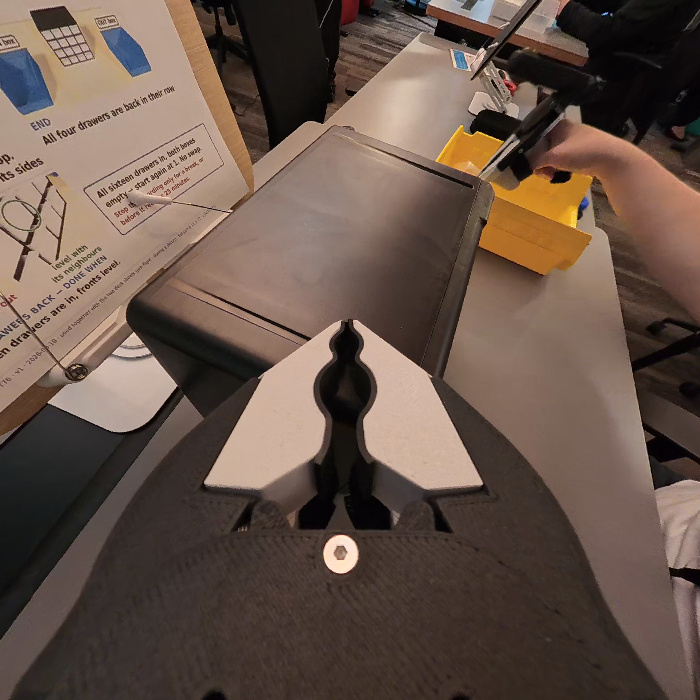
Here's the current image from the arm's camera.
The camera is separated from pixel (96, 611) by 4.7 centimeters.
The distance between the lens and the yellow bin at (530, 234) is 50.8 centimeters.
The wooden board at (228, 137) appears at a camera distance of 28.7 centimeters.
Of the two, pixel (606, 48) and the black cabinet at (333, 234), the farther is pixel (606, 48).
